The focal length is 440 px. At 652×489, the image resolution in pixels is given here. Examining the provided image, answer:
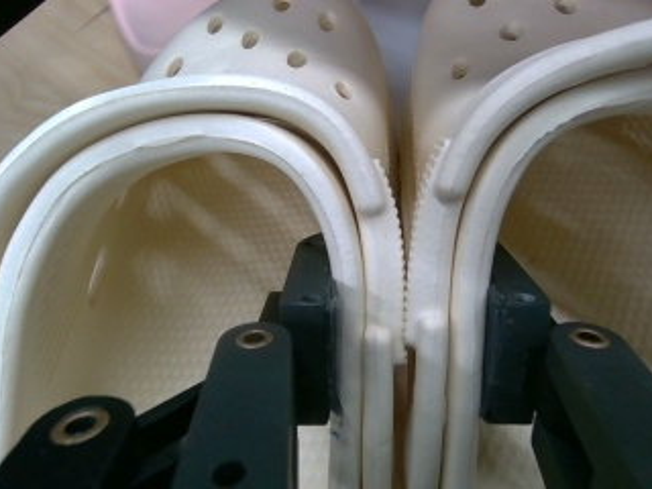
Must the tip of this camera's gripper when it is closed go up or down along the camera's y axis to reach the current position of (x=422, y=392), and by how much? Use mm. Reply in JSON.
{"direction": "down", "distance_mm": 20}

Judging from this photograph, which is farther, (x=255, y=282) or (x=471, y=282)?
(x=255, y=282)

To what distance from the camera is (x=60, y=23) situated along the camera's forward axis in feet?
1.24

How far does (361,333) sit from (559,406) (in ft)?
0.12

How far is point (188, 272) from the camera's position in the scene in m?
0.18

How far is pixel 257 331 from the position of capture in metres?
0.08

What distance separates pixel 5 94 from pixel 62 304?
306 mm

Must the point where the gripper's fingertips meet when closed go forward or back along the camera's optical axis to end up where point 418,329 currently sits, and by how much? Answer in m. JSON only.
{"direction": "back", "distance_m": 0.030}

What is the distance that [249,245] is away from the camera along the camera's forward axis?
0.606ft

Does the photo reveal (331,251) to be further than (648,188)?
No

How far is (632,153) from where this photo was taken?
0.15m

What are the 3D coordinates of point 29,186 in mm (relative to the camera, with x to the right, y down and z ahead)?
(-63, -12, 99)

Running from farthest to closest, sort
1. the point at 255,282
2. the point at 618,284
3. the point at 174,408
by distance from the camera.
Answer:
the point at 255,282, the point at 618,284, the point at 174,408

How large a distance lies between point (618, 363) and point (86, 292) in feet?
0.49

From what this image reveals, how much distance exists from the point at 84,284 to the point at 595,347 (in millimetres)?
143

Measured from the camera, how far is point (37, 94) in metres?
0.34

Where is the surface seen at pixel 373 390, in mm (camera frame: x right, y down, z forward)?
(9, 28, 84)

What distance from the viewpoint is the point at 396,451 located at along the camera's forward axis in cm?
9.0

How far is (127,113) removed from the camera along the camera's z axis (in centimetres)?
8.9

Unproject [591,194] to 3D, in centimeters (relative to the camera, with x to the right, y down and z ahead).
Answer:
(9.7, -1.8, 15.3)

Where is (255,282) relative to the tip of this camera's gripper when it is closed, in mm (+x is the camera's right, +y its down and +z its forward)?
(-45, 7, 68)

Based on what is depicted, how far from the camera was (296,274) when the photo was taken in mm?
90

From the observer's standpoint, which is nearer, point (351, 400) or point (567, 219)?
point (351, 400)

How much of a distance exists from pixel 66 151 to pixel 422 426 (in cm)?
9.1

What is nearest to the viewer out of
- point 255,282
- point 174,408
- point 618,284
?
point 174,408

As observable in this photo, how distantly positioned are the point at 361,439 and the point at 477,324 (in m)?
0.03

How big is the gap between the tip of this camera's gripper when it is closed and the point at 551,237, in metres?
0.08
